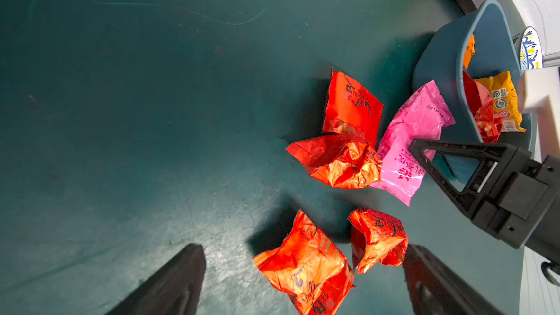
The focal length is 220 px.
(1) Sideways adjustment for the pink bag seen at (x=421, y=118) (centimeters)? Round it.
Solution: 12 cm to the right
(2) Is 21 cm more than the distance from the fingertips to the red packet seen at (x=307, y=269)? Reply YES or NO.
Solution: YES
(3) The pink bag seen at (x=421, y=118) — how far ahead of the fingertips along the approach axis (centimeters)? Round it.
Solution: approx. 14 cm
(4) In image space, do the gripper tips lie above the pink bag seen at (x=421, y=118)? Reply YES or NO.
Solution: NO
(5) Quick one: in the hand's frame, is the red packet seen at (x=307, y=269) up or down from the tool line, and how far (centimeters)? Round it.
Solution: 8 cm down
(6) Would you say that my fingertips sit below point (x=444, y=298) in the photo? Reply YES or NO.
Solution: NO
